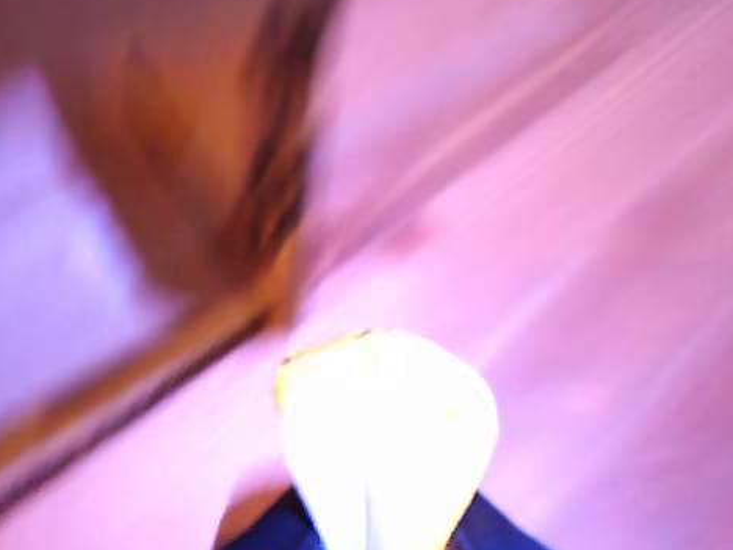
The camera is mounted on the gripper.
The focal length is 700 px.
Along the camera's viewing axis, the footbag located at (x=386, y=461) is 83 mm out.
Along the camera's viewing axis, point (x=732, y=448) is 189 mm out.
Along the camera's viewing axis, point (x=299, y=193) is 224 mm out.
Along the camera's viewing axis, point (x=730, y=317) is 215 mm out.
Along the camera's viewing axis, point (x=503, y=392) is 191 mm out.
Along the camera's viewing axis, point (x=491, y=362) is 196 mm out.
